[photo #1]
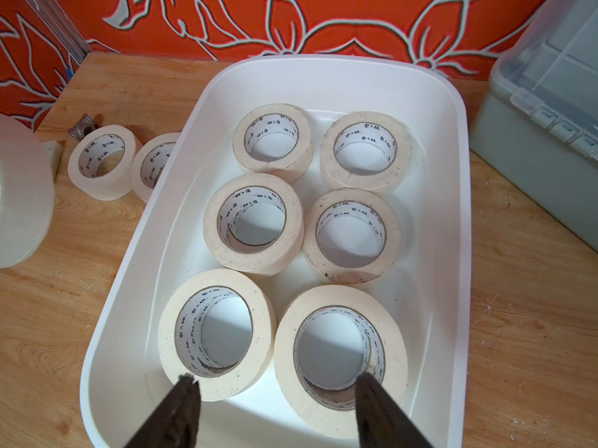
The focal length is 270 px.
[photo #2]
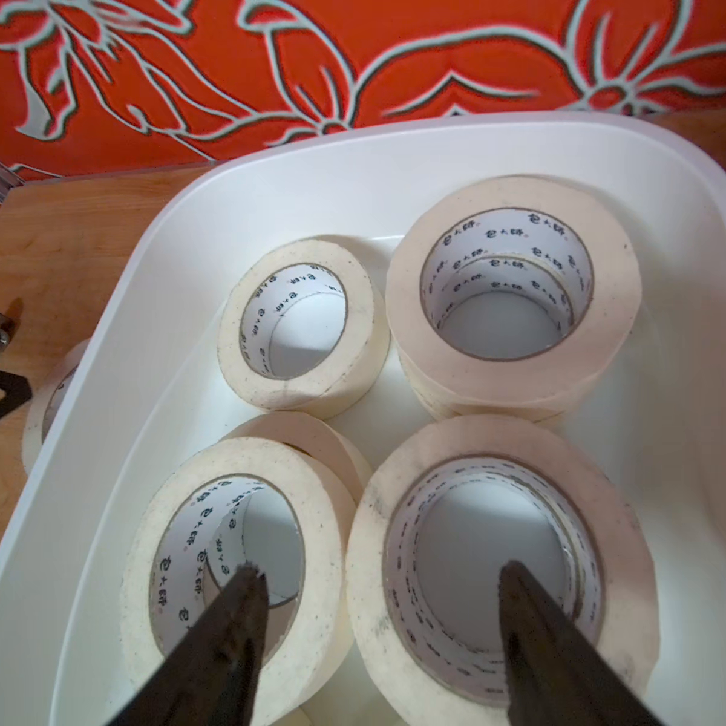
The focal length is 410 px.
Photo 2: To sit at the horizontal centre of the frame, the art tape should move left.
